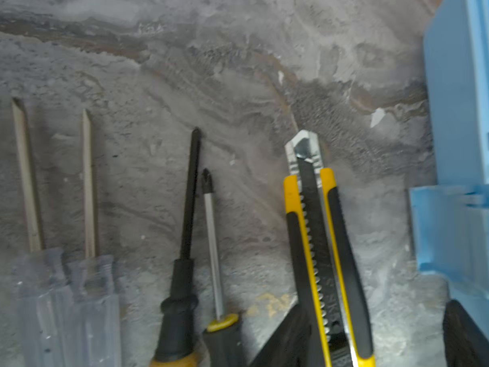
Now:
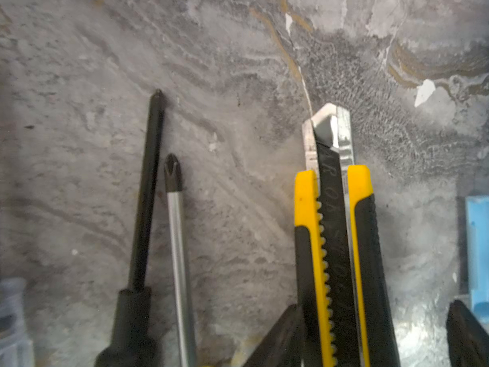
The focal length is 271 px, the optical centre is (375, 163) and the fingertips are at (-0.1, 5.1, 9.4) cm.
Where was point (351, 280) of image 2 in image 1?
[328, 247]
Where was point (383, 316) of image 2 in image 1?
[355, 275]
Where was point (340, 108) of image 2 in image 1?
[311, 132]
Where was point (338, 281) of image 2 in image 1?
[319, 248]
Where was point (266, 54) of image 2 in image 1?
[266, 98]
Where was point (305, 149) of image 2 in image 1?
[288, 161]
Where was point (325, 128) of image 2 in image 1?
[301, 146]
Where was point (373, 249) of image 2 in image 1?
[341, 225]
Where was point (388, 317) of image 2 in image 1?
[359, 277]
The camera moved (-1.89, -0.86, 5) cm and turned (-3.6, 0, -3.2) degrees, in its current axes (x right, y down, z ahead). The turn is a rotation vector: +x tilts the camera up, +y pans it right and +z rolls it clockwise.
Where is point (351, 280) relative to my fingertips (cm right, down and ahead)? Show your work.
Same point in image 1: (328, 247)
Lens distortion: small
With the camera's turn undone = (328, 247) rotated by (3.6, 0, 3.2) degrees = (325, 226)
Parallax in y = 226 − 280 = -54 px
Pixels from centre = 226 − 163 = 63 px
Depth = (focal length × move down − pixels from centre × move ahead) ÷ parallax = (271 × (-0.86) − 63 × 5) ÷ (-54) = (-233.06 − 315) ÷ (-54) = -548.06 ÷ (-54) = 10.1 cm
Right of the camera ≈ -0.9 cm
Down from the camera ≈ 4.1 cm
From the fingertips = (right, down, depth) − fingertips = (-0.9, 4.1, 10.1) − (-0.1, 5.1, 9.4) = (-0.8, -1.0, 0.7) cm
Between the fingers? maybe
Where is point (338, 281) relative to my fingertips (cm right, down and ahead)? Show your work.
Same point in image 1: (319, 248)
Lens distortion: small
With the camera's turn undone = (319, 248) rotated by (3.6, 0, 3.2) degrees = (316, 226)
Parallax in y = 226 − 281 = -55 px
Pixels from centre = 226 − 163 = 63 px
Depth = (focal length × move down − pixels from centre × move ahead) ÷ parallax = (271 × (-0.86) − 63 × 5) ÷ (-55) = (-233.06 − 315) ÷ (-55) = -548.06 ÷ (-55) = 10.0 cm
Right of the camera ≈ -1.3 cm
Down from the camera ≈ 4.0 cm
From the fingertips = (right, down, depth) − fingertips = (-1.3, 4.0, 10.0) − (-0.1, 5.1, 9.4) = (-1.2, -1.1, 0.6) cm
Between the fingers? maybe
